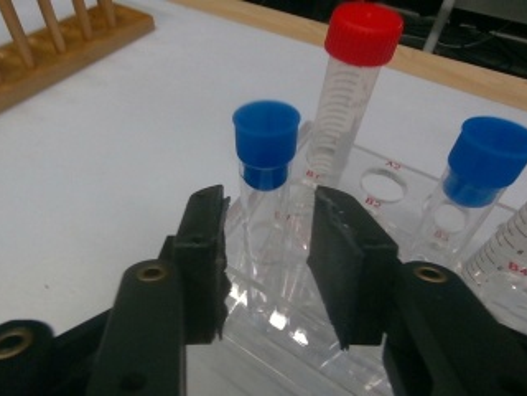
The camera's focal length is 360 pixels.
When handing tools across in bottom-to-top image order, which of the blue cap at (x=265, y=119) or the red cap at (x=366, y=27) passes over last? the red cap
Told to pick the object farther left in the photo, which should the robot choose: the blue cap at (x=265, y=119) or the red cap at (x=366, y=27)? the blue cap
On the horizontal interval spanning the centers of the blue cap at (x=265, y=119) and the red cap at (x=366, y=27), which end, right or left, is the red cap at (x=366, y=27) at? right
